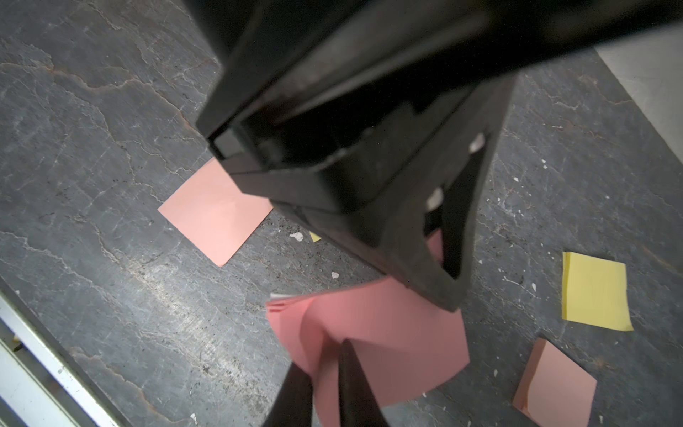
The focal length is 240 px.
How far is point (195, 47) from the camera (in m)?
0.24
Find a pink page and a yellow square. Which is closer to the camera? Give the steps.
Pink page: pixel (217, 215), depth ≈ 22.1 cm
Yellow square: pixel (594, 278), depth ≈ 29.2 cm
Comparison: 22.1 < 29.2
Closer: pink page
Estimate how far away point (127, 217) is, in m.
0.21
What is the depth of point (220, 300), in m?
0.21
